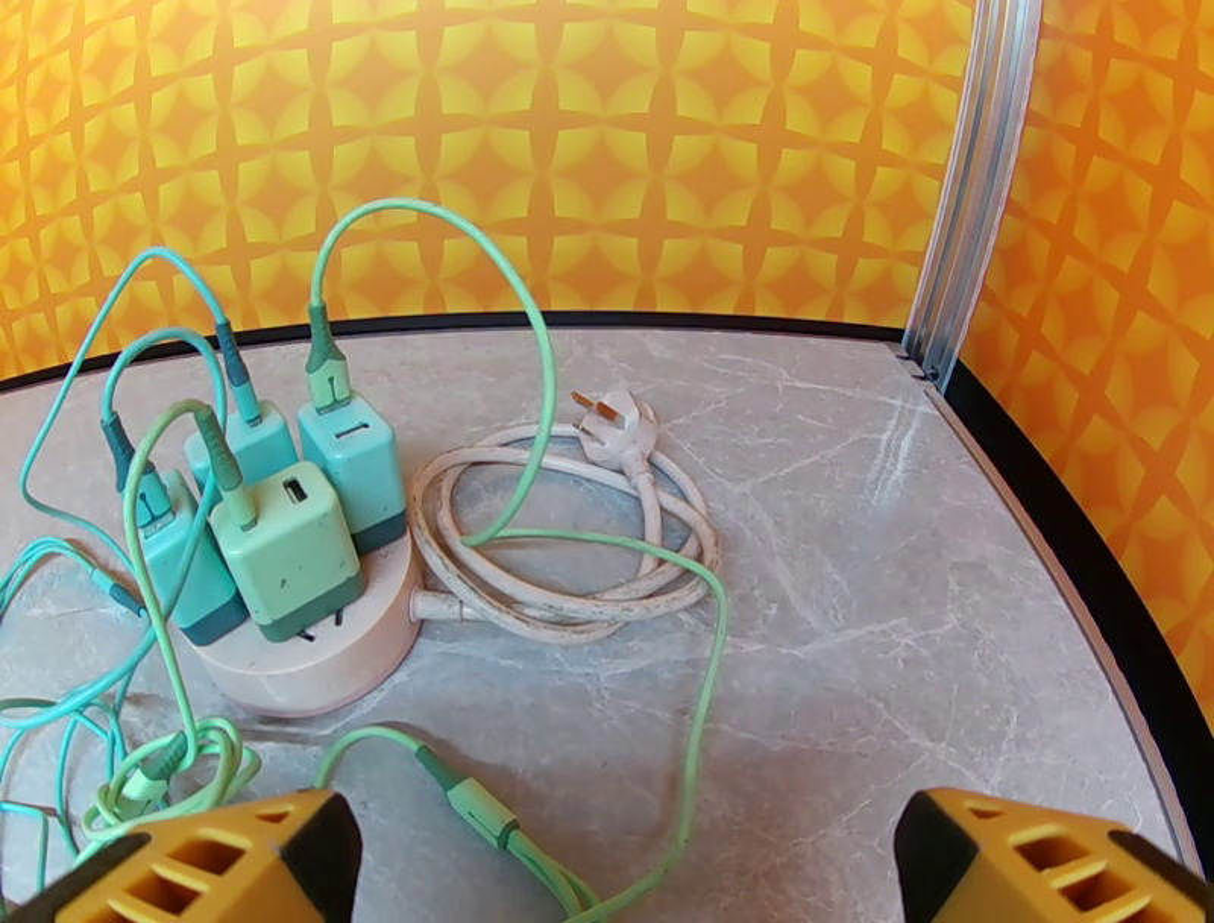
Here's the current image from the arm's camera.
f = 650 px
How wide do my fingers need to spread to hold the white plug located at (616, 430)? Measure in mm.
36 millimetres.
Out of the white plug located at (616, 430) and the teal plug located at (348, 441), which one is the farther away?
The white plug.
